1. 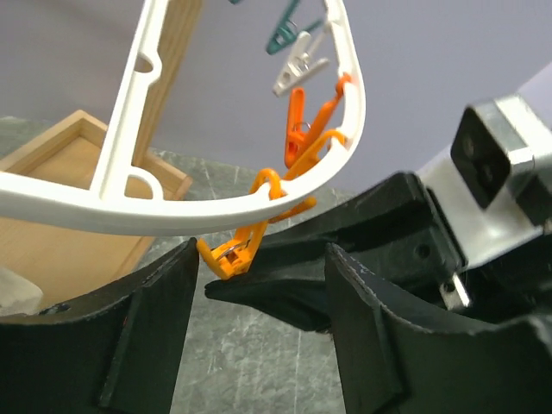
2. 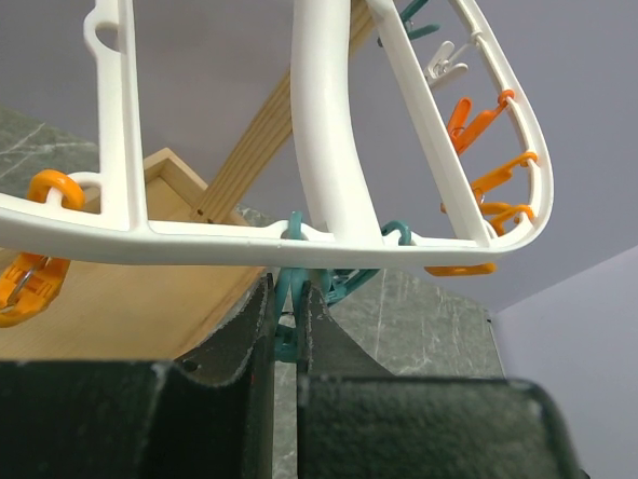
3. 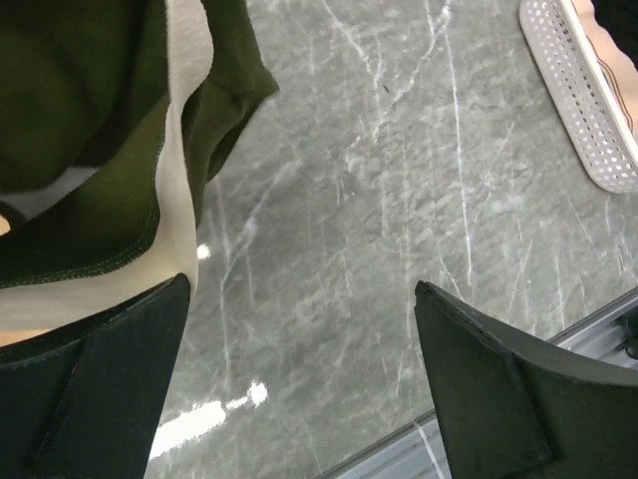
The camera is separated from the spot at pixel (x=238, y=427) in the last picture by 382 millimeters.
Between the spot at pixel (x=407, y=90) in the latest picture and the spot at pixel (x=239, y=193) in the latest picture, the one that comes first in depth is the spot at pixel (x=239, y=193) in the latest picture.
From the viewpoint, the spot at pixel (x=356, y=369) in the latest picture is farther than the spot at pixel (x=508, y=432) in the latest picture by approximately 339 millimeters.
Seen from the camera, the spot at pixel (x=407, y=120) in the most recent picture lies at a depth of 471 millimeters.
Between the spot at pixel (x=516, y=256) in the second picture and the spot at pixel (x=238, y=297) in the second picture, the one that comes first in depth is the spot at pixel (x=238, y=297) in the second picture.
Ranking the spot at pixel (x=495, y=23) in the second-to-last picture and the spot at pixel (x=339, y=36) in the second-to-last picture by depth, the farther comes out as the spot at pixel (x=495, y=23) in the second-to-last picture.
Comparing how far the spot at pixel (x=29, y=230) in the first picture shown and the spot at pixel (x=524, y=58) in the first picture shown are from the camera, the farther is the spot at pixel (x=524, y=58) in the first picture shown.
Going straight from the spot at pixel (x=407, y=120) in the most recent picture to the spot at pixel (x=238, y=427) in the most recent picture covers 390 millimeters.
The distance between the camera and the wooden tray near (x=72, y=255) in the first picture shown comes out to 497 millimeters.
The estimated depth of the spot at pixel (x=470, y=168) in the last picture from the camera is 482 millimeters.
